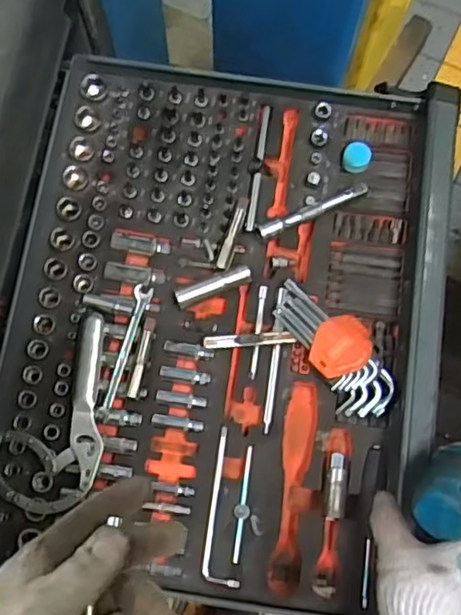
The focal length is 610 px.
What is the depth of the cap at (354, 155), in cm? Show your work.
Edge pixels: (356, 140), (356, 173)
Real size across the view ≈ 3.5 cm
Apparent size = 173 - 140 = 33 px
Distance from the camera = focal length * real size / apparent size = 610 * 3.5 / 33 = 64.7 cm
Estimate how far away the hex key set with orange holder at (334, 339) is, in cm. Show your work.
Edge pixels: (289, 278), (382, 416)
Real size across the view ≈ 16.4 cm
Apparent size = sqrt((382 - 289)^2 + (416 - 278)^2) = 166 px
Distance from the camera = focal length * real size / apparent size = 610 * 16.4 / 166 = 60.3 cm
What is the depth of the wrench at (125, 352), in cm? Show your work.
Edge pixels: (142, 283), (102, 420)
Real size across the view ≈ 14.3 cm
Apparent size = sqrt((142 - 102)^2 + (420 - 283)^2) = 143 px
Distance from the camera = focal length * real size / apparent size = 610 * 14.3 / 143 = 61.0 cm
